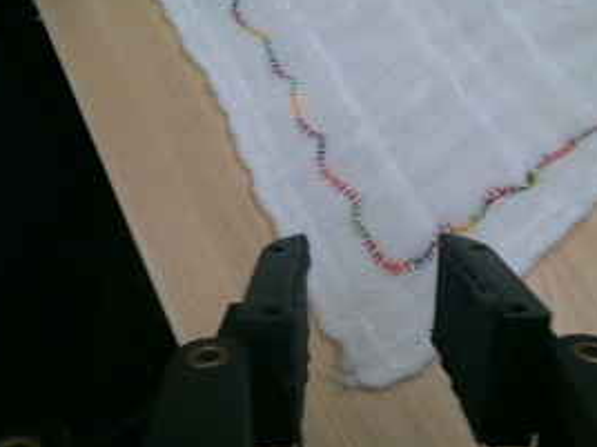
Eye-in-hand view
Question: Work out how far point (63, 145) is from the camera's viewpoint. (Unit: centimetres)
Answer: around 21.2 centimetres

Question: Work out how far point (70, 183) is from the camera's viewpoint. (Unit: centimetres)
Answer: around 20.4 centimetres

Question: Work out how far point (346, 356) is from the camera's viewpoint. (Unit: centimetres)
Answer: around 16.0 centimetres

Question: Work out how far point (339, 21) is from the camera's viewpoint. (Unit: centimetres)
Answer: around 23.2 centimetres

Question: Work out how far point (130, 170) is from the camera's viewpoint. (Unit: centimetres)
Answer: around 19.6 centimetres

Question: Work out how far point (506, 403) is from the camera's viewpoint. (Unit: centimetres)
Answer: around 7.1 centimetres

